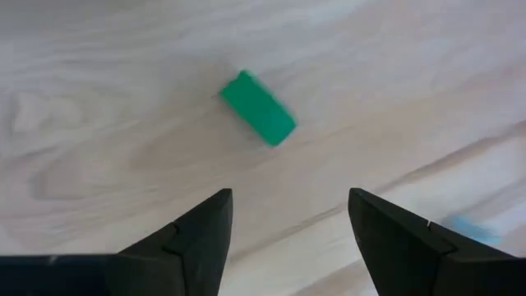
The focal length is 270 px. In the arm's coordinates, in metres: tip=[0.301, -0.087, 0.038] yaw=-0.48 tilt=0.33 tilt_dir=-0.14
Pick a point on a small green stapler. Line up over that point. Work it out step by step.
Small green stapler: at (256, 119)
Going straight down, the gripper lands at: (258, 166)
Gap right in the image: about -0.001 m
Gap up in the image: about 0.026 m
Image right, in the arm's axes = (cos(yaw), sin(yaw)) = (cos(-0.48), sin(-0.48)) = (0.887, -0.462)
Image up, in the arm's axes = (-sin(yaw), cos(yaw)) = (0.462, 0.887)
Move = gap right * image right + gap up * image up = -0.001 * (0.887, -0.462) + 0.026 * (0.462, 0.887) = (0.011, 0.024) m
New position = tip + move = (0.301, -0.087) + (0.011, 0.024) = (0.312, -0.063) m
Length of the move = sqrt(0.011^2 + 0.024^2) = 0.026 m
Lined up already (within 0.02 m)? 0.026 >= 0.02, so no
